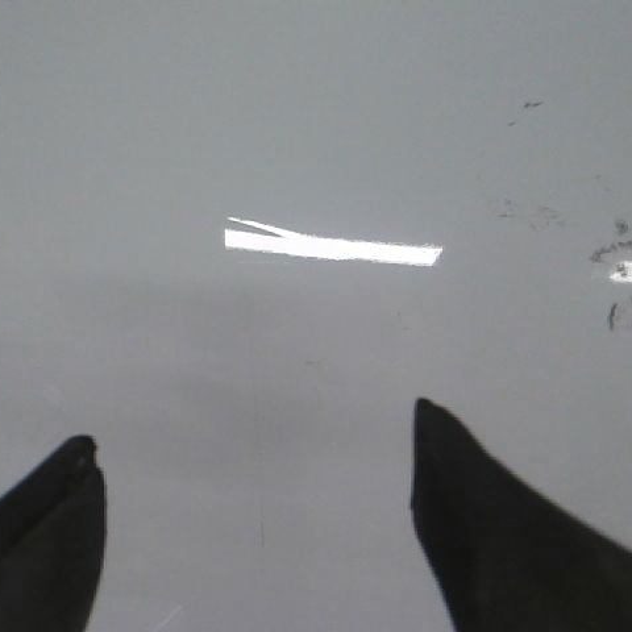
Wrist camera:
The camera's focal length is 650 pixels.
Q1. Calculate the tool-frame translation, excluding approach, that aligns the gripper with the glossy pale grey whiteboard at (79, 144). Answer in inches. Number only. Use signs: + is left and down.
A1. 3.8, -1.1

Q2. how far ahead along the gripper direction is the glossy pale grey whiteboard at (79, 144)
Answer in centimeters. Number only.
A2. 25.6

